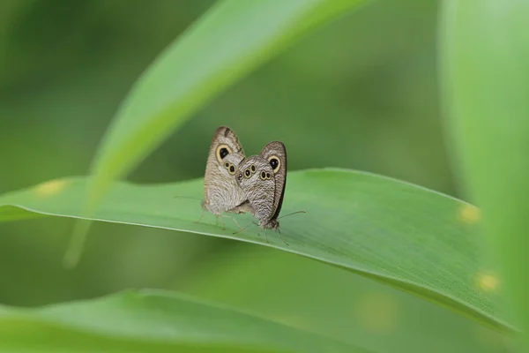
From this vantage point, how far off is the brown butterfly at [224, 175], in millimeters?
I'd estimate 255 mm.
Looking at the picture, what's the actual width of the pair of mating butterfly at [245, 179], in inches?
Best guess: 1.0 in.
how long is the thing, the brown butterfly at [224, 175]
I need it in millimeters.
Around 22 mm long.
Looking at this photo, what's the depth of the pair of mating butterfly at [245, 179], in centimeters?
Depth: 25.2 cm.
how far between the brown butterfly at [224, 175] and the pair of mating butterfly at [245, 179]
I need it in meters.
They're about 0.007 m apart.
